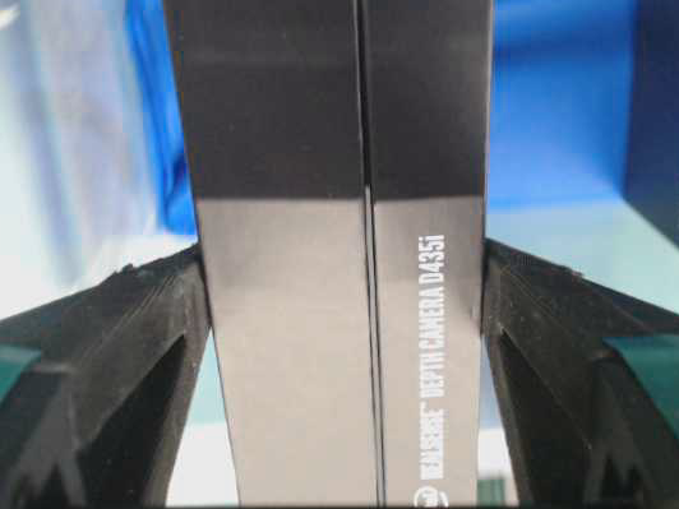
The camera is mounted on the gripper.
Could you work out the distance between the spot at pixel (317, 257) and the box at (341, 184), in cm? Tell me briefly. Going straight from the spot at pixel (317, 257) to the box at (341, 184) covers 1.4 cm.
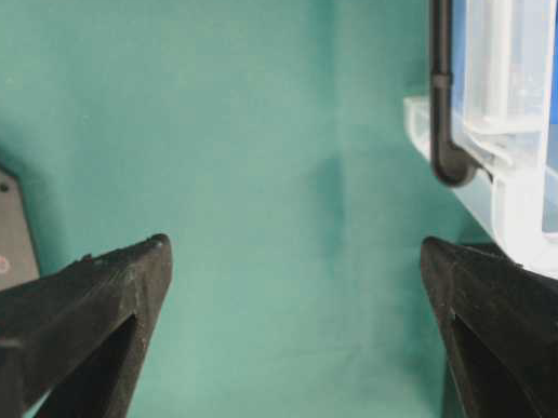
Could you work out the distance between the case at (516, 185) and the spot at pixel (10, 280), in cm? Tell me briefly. Going straight from the case at (516, 185) to the spot at pixel (10, 280) covers 28.8 cm.
